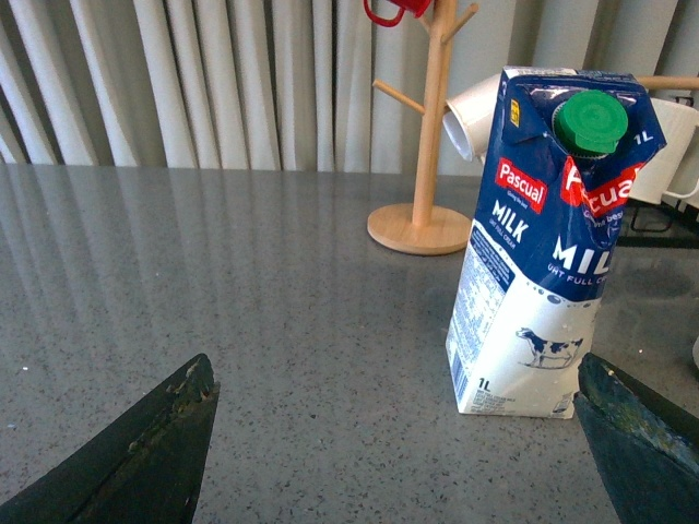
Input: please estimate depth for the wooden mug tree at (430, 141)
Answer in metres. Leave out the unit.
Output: 0.454
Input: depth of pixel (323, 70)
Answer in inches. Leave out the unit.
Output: 25.0
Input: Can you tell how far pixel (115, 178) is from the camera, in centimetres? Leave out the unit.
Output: 65.4
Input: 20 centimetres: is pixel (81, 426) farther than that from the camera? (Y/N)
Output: Y
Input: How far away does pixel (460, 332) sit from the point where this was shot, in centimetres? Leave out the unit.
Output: 29.7
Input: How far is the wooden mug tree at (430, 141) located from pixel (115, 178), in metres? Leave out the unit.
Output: 0.482
